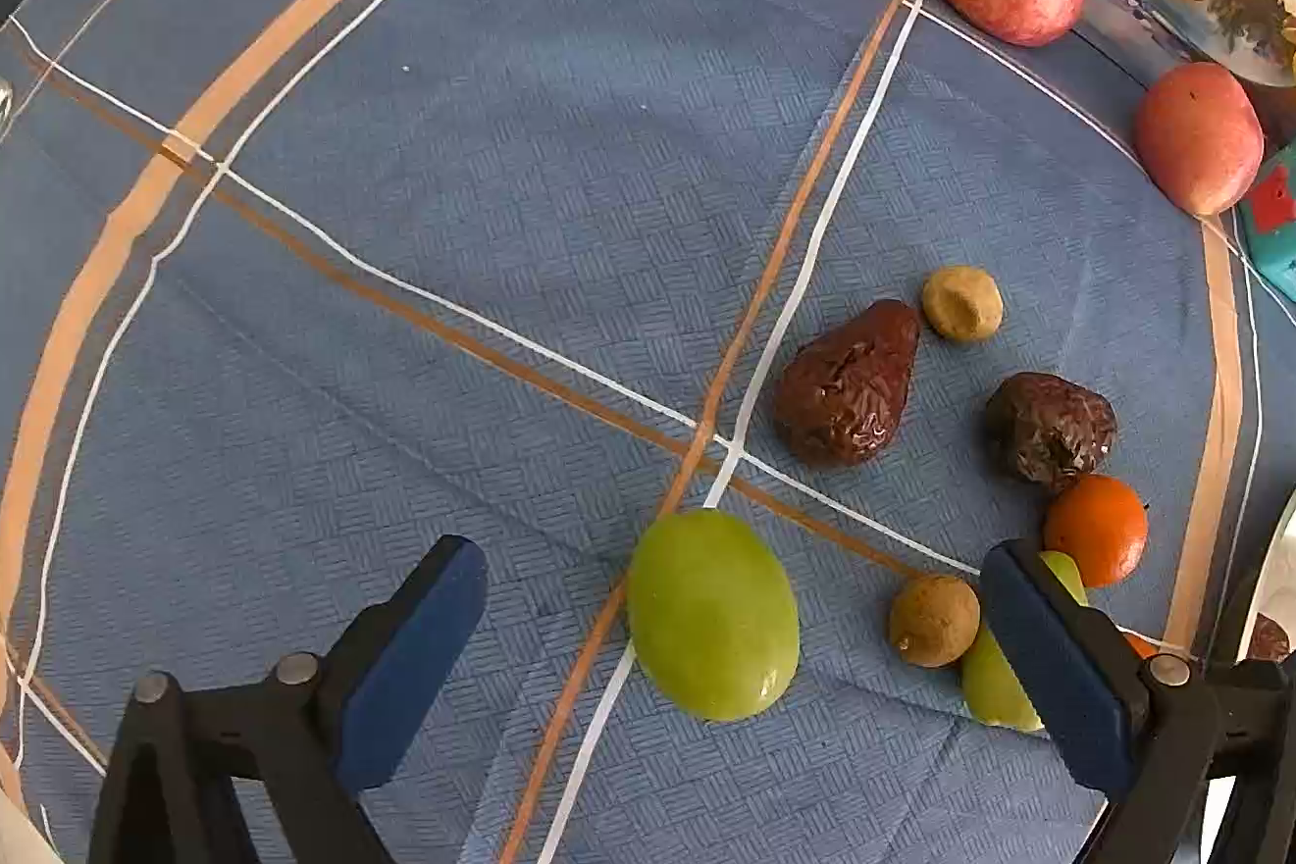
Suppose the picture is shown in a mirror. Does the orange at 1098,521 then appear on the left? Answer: yes
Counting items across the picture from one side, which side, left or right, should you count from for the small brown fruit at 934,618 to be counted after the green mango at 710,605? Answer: left
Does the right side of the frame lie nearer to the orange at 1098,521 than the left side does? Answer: yes
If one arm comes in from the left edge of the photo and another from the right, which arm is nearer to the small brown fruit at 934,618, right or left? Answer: right
